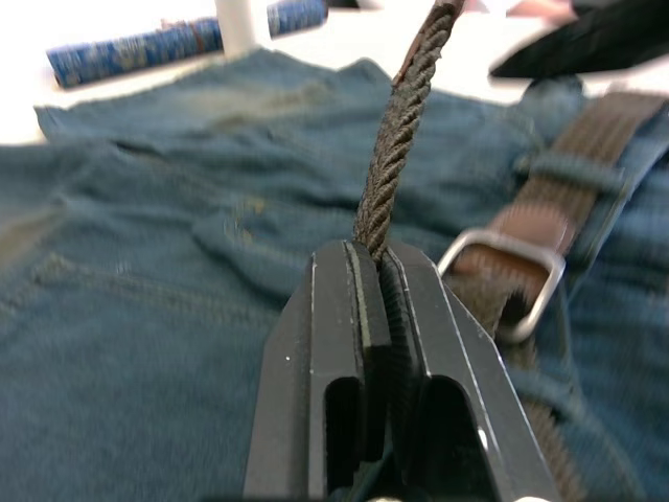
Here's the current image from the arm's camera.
(1) Does the spot at (255, 299) sit beyond the 100 mm mark from the camera?
Solution: Yes
(2) Please tell me the depth of the spot at (155, 339) as seen from the camera.
Solution: Around 176 mm
(3) does the camera sit more than 200 mm from the spot at (96, 430)
Solution: No
(4) depth from camera for the spot at (168, 409)
Solution: Around 148 mm
(5) I'm trying to tell which is farther from the camera, the spot at (31, 315) or the spot at (205, 484).
Solution: The spot at (31, 315)
